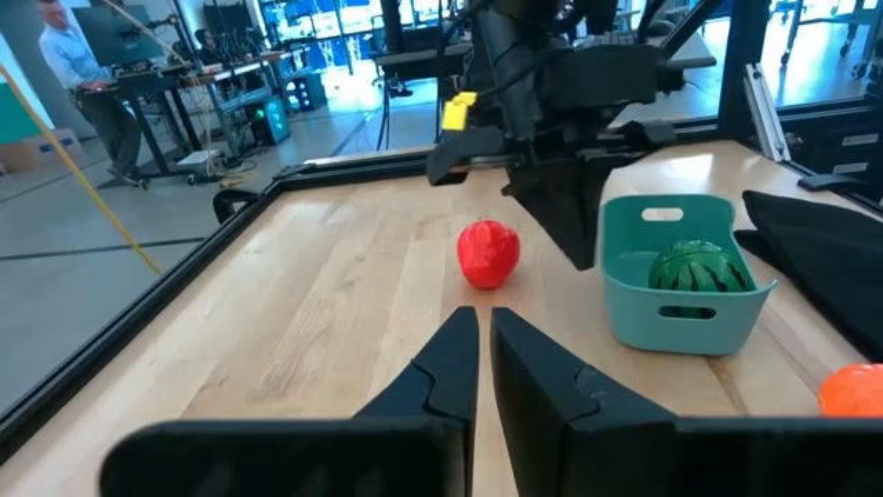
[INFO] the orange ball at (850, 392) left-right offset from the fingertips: 201 mm to the right
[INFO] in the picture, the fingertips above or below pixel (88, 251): below
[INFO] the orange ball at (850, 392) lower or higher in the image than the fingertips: lower
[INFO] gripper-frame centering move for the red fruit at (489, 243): 29 mm to the right / 76 mm down
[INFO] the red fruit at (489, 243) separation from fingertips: 300 mm
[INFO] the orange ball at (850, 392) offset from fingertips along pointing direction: 96 mm
